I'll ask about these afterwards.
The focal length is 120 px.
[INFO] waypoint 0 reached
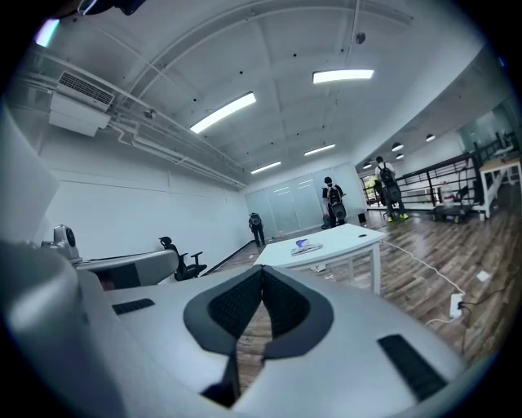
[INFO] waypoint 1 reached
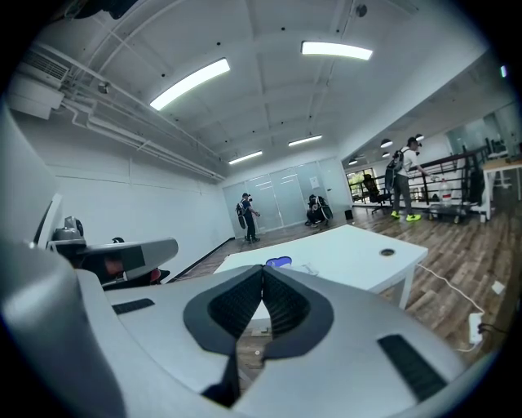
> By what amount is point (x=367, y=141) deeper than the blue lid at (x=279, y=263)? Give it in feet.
7.1
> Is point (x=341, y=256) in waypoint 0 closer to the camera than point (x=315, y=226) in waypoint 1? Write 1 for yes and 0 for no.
1
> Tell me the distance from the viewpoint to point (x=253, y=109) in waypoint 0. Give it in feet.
8.6
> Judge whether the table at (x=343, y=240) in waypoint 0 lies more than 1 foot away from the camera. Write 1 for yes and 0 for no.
1
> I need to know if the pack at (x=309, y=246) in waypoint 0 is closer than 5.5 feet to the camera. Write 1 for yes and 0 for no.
1
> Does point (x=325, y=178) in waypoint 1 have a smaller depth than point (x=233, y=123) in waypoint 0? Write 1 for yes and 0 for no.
0
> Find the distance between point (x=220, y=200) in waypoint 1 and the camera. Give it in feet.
16.6
